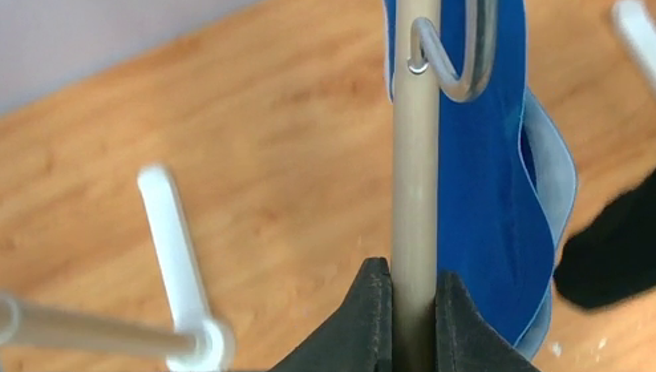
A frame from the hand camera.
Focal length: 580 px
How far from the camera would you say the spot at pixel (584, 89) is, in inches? 21.8 inches
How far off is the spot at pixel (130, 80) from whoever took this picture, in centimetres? 67.3 centimetres
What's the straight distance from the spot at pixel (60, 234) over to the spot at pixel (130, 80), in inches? 7.1 inches
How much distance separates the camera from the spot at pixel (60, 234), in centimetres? 62.9 centimetres
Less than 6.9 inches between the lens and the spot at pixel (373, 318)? Yes
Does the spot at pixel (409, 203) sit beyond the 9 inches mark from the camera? No
